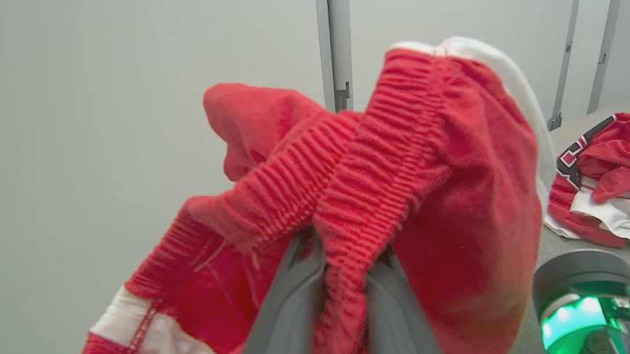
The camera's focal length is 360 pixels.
[request] How much distance lies between the spot at (x=29, y=318) and the spot at (x=69, y=42), point to point (cm)?
[reply] 40.2
[request] i need the depth for the spot at (x=250, y=32)
[cm]
[reply] 60.9
[request] Can you tell how far the spot at (x=597, y=139) is from the camera (cm)?
[reply] 40.7
[request] How far back from the lens is the spot at (x=29, y=318) (cm)?
[reply] 53.6
[request] Does the spot at (x=69, y=42) appear closer to the camera than the spot at (x=110, y=192) in this picture?
[reply] Yep
